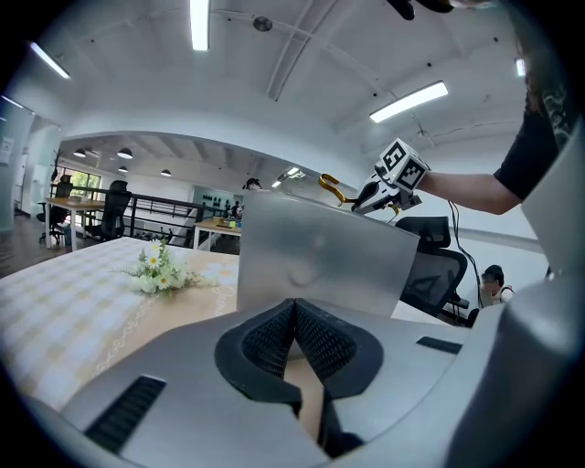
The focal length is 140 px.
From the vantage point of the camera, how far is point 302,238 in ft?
0.469

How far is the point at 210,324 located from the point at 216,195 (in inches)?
215.35

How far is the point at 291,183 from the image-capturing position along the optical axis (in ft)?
18.396

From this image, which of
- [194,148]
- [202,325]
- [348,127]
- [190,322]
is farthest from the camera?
[194,148]

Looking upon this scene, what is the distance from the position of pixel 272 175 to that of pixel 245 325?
5839 mm

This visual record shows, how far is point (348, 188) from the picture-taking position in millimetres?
3570

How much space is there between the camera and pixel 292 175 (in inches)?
197.23

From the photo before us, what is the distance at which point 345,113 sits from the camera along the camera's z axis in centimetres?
243.3

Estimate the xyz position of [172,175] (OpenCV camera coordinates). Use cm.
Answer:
(-412.6, -199.1, 366.5)

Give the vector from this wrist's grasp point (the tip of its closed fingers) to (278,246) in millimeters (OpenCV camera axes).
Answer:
(-23, -39, 31)

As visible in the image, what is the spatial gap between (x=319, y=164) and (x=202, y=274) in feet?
10.645

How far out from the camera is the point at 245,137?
231.3cm

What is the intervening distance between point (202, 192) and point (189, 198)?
50.6 centimetres

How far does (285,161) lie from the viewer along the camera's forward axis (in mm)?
2758

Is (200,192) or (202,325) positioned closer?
(202,325)

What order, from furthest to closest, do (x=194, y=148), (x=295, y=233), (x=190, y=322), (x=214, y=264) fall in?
(x=194, y=148)
(x=214, y=264)
(x=190, y=322)
(x=295, y=233)

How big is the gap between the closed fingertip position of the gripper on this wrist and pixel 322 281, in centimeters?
5.7

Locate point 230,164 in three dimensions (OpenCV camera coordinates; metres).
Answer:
(-2.276, -2.512, 4.569)

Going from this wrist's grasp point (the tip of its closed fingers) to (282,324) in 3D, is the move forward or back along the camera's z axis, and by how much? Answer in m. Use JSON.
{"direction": "back", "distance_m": 0.020}

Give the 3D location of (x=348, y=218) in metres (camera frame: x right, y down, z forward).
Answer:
(0.063, -0.017, 0.149)

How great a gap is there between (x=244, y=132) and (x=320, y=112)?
1815mm

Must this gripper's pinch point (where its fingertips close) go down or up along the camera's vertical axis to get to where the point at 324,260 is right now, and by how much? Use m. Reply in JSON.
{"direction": "up", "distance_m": 0.022}

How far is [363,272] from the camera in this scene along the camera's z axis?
0.589ft

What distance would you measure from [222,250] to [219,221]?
3.805 feet

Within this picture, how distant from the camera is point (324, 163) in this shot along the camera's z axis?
3022 millimetres

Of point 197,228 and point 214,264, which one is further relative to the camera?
point 197,228

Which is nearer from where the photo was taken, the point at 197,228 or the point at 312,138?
the point at 197,228
